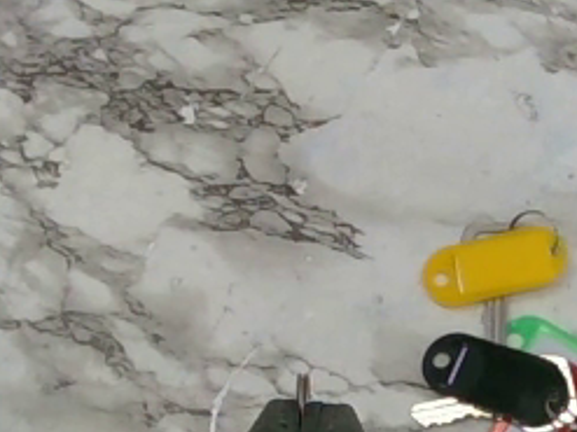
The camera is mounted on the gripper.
1. I'm curious how wide the yellow key @ (517, 260) is. I need it in m. Just the number.
0.020
2. What's the span of the yellow key @ (517, 260) along its longest direction? I need it in m. Just the number.
0.049
3. what depth is the yellow key @ (517, 260) at
I need it in m. Just the number.
0.309
